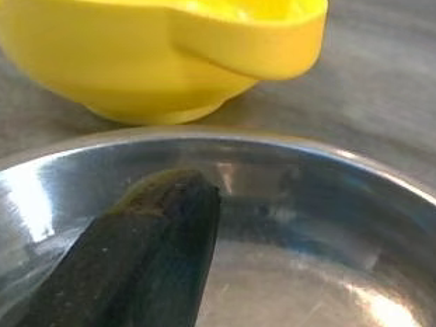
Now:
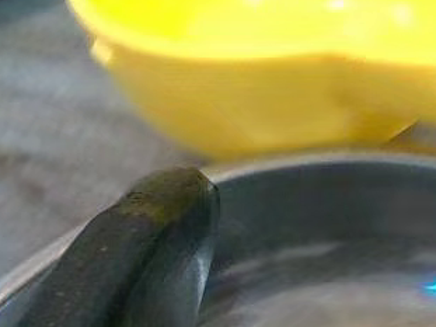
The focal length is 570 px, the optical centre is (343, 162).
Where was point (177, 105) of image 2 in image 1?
[47, 36]
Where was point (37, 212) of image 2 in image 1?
out of view
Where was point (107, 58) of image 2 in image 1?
out of view
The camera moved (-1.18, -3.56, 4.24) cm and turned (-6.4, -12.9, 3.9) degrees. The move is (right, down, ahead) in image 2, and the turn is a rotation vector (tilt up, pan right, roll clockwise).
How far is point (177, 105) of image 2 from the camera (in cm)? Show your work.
In image 1: (47, 36)
Lens distortion: small
Corrected for the turn = (47, 36) rotated by (6.4, 12.9, -3.9) degrees = (180, -4)
Disparity in y = -4 − 105 = -109 px
Pixels from centre = -4 − 162 = -166 px
Depth = (focal length × move down − pixels from centre × move ahead) ÷ disparity = (570 × (-3.56) − (-166) × 4.24) ÷ (-109) = (-2029.2 − (-703.84)) ÷ (-109) = -1325.36 ÷ (-109) = 12.2 cm
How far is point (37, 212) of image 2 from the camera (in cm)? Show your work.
In image 1: out of view, so can't triangulate
Depth by eye ≈ 15.5 cm
